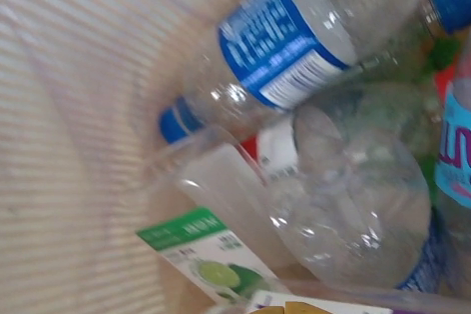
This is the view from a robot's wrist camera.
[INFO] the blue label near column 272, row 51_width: 4.0 centimeters
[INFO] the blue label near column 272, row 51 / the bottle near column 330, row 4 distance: 3.1 centimeters
